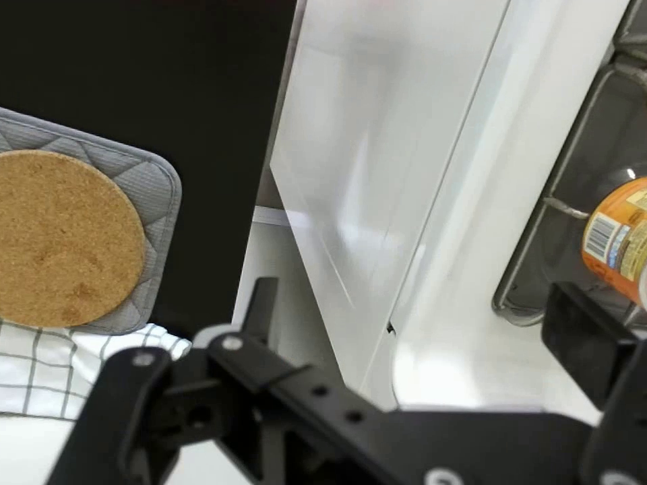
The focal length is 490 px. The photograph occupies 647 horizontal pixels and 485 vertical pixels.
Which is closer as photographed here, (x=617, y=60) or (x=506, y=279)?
(x=617, y=60)

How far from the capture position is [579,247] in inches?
16.59

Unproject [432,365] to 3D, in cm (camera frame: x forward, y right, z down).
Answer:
(42.7, 9.4, 10.6)

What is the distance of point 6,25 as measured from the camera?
408mm

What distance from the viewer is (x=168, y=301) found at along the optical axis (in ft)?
1.784

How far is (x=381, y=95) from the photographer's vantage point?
539 millimetres

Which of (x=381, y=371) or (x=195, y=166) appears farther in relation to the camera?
(x=195, y=166)

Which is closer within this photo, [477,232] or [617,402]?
[617,402]

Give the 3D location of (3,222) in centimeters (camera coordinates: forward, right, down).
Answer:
(45.6, -29.8, -1.9)

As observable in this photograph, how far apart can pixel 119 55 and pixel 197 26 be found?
73mm

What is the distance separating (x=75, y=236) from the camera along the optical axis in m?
0.476

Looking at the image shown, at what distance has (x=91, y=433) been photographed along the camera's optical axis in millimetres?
85

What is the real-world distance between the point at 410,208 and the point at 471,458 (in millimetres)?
368

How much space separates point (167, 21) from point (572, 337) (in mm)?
417

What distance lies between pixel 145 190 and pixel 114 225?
0.150 ft

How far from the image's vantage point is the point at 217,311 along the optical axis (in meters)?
0.564

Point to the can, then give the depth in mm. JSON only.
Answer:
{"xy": [633, 222], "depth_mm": 330}

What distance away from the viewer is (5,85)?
1.397ft
